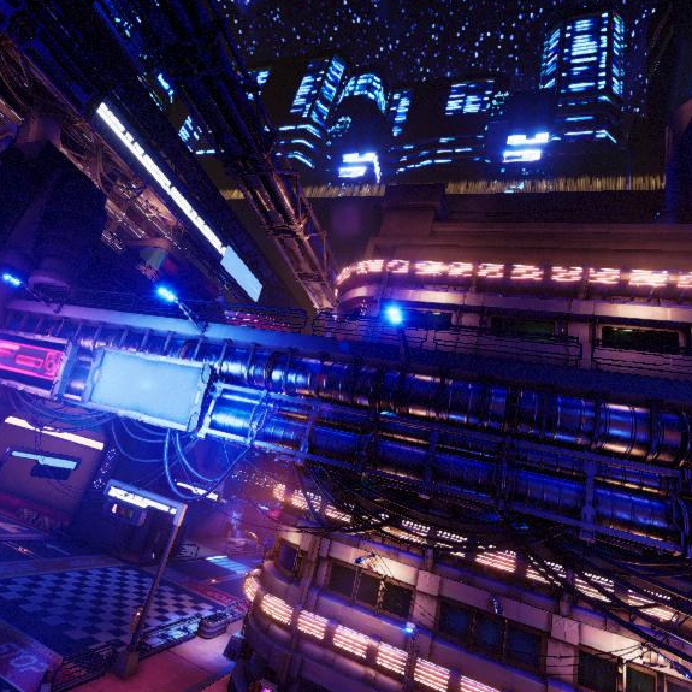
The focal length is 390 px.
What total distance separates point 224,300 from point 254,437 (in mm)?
66086

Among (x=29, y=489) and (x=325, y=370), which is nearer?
(x=325, y=370)

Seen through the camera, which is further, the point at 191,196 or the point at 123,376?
the point at 191,196

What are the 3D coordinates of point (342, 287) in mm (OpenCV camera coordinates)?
(-283, -3887, 25689)

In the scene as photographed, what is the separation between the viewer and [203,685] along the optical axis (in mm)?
17333

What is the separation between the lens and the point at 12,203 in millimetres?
26163

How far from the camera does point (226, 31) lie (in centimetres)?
1577

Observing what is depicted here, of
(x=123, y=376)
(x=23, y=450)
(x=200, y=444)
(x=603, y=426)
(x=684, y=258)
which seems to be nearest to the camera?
(x=603, y=426)

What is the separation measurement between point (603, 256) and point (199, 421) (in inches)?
899

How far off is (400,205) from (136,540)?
1444 inches

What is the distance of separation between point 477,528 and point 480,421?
5.80 meters

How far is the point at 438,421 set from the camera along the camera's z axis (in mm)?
14661

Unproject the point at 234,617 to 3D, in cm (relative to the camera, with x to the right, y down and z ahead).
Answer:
(-785, 1902, 2617)

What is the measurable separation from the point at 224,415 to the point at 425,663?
12814mm

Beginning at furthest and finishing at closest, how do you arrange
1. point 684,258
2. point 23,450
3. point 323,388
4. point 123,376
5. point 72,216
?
point 72,216, point 23,450, point 684,258, point 123,376, point 323,388

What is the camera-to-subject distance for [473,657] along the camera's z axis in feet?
48.3

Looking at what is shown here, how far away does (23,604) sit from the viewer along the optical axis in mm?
20103

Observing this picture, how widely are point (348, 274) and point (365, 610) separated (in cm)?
1781

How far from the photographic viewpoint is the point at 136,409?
702 inches

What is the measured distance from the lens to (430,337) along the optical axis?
68.1ft

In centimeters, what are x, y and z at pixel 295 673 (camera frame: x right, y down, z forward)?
(-215, 1379, 1580)

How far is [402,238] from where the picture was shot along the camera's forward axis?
25.8 m
